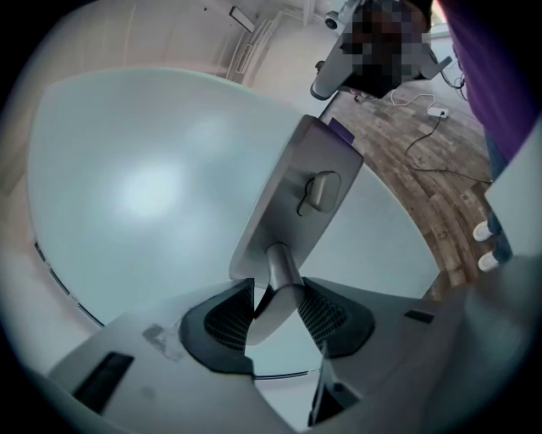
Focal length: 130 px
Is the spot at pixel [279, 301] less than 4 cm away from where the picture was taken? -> no
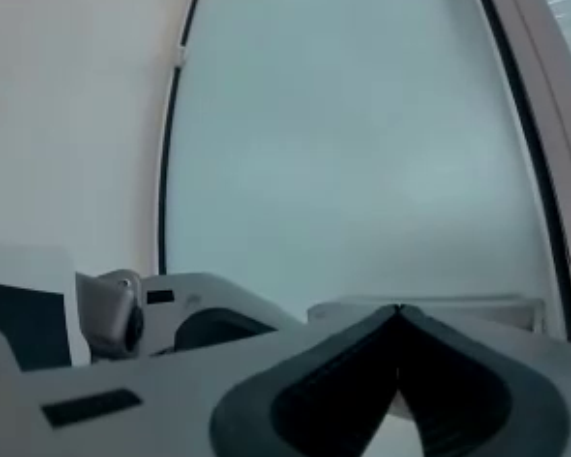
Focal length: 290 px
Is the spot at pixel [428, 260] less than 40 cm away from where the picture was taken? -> yes
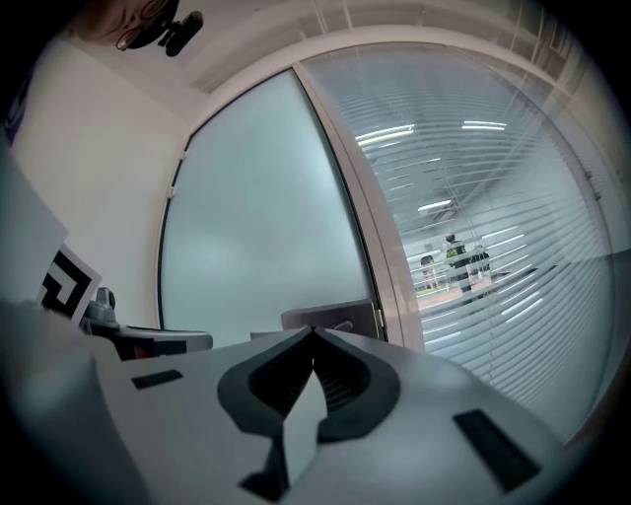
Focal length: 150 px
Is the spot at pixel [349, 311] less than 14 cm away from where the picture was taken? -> no
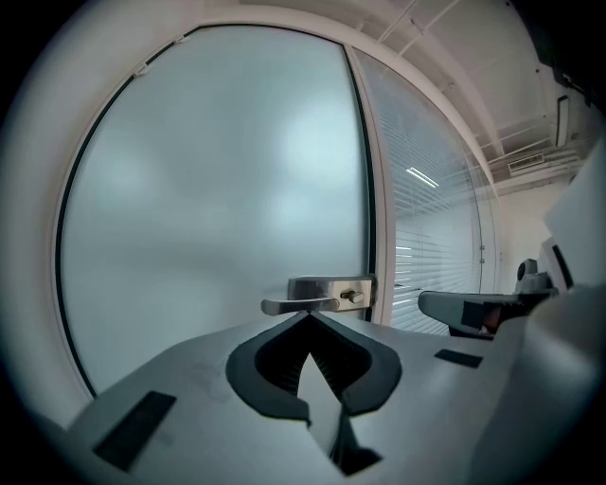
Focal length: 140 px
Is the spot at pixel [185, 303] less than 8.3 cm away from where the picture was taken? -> no
